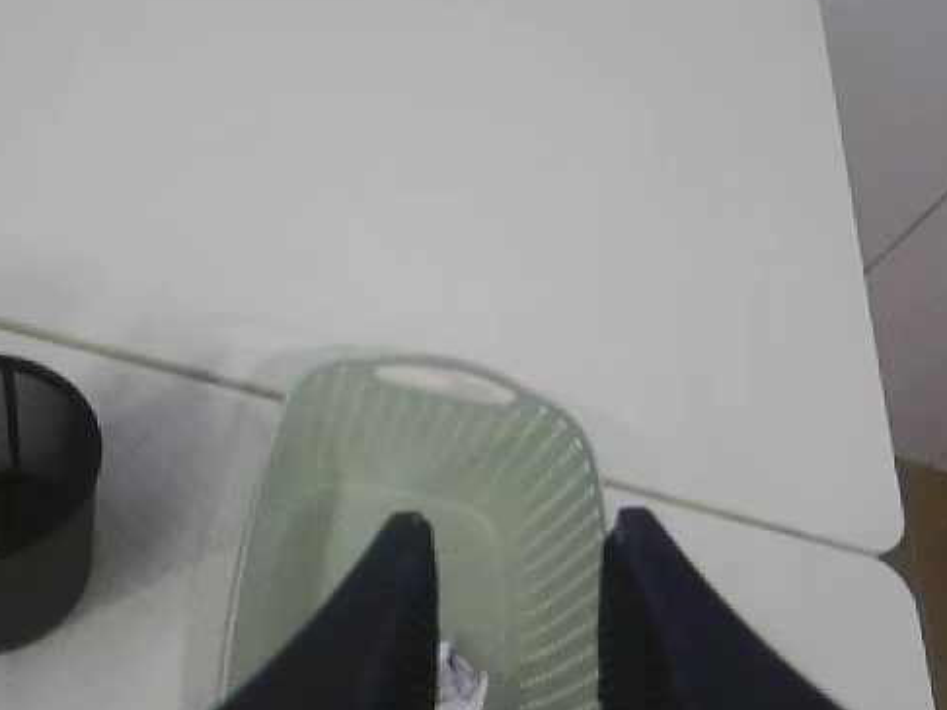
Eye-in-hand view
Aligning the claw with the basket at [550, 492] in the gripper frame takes 23 mm right and 195 mm down.
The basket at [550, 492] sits 360 mm from the gripper's fingertips.
